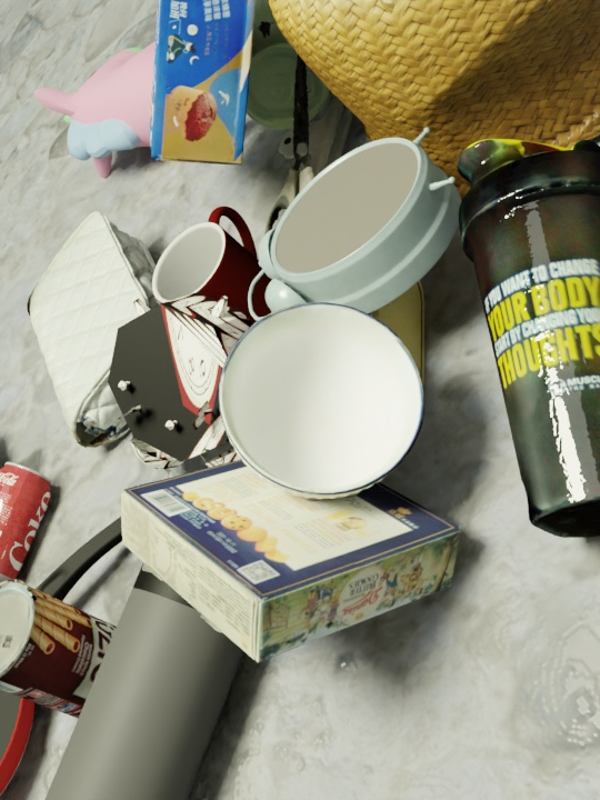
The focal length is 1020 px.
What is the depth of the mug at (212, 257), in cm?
80.0
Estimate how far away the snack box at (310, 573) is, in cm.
60.0
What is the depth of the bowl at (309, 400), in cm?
61.2
